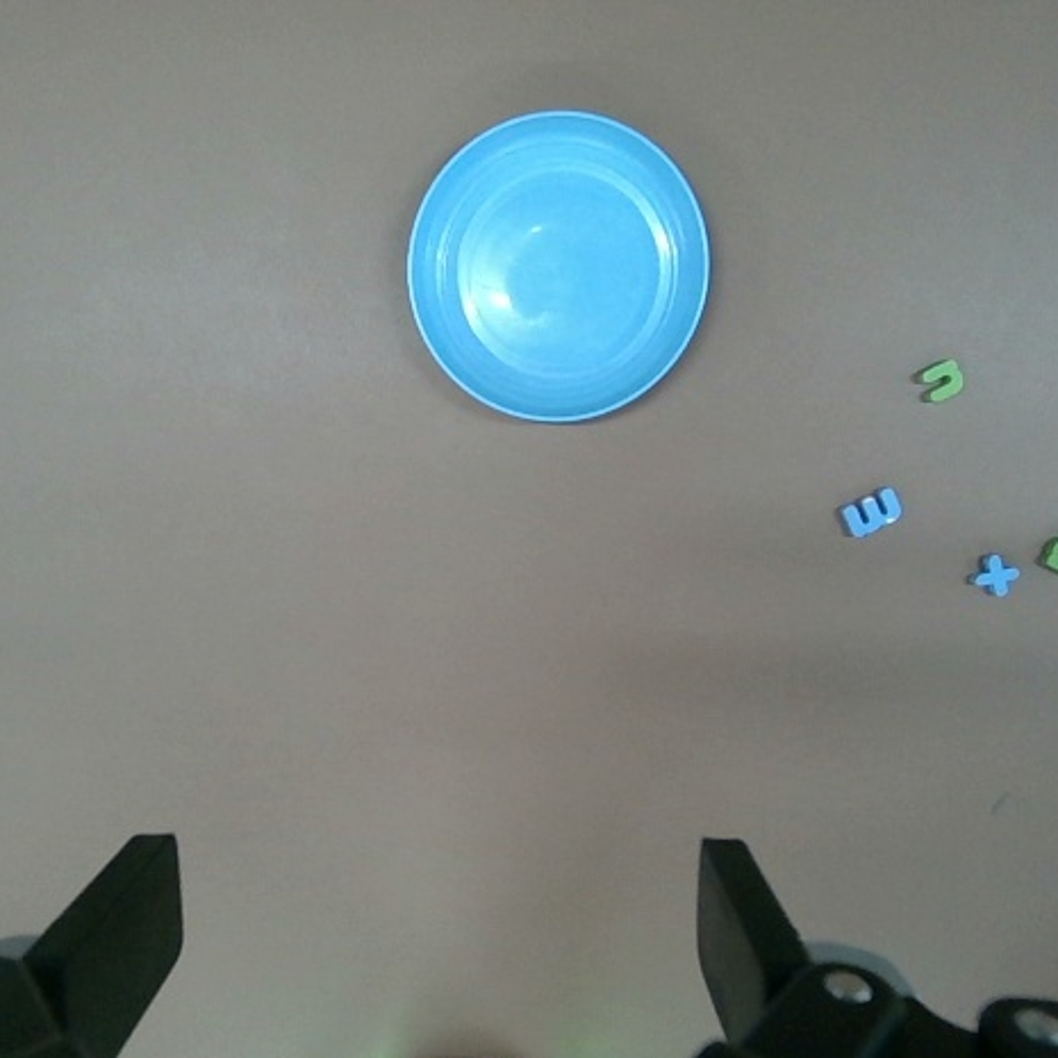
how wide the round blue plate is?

19.9 centimetres

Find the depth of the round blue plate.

59.8 centimetres

